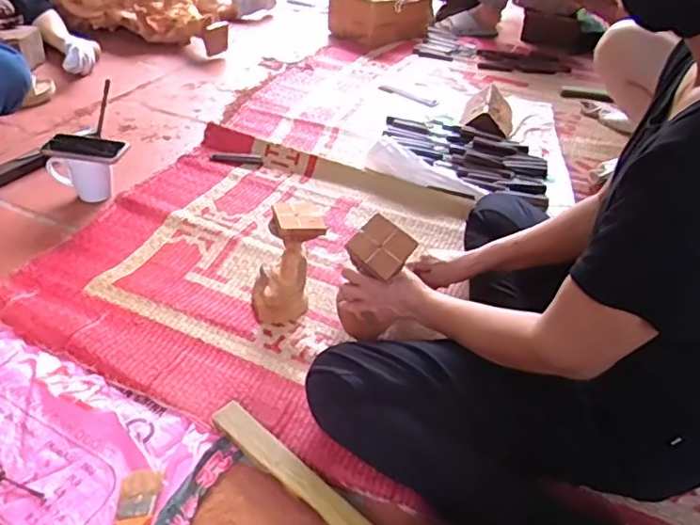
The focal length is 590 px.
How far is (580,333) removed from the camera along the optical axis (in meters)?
0.59

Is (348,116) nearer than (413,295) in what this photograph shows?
No

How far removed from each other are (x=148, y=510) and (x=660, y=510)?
0.62 metres

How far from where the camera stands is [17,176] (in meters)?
1.20

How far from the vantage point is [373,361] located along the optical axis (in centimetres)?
72.5

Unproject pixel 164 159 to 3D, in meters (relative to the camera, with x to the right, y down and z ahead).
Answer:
(-0.416, -0.231, 1.330)

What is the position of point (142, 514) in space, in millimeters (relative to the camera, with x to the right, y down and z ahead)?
(-232, 282, 666)

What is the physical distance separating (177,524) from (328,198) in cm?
72.9

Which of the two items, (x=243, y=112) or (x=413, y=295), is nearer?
(x=413, y=295)

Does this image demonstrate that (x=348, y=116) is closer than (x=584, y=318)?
No

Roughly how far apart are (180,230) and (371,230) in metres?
0.45

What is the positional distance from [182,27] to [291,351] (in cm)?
135.6

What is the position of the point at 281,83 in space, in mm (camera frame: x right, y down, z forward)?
(-196, -515, 1707)

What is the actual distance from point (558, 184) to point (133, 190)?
3.063ft

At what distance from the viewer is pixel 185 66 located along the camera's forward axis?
1803mm

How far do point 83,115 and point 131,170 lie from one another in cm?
30.8

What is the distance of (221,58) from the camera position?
1851mm

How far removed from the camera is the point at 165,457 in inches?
29.02

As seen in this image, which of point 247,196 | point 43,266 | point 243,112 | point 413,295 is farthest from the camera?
point 243,112

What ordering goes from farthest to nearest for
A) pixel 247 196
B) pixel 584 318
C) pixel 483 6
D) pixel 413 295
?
pixel 483 6 > pixel 247 196 > pixel 413 295 > pixel 584 318

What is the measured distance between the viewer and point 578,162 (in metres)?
1.48

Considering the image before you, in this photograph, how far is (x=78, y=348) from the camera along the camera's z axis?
2.822 feet

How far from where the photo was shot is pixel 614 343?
57.9 centimetres
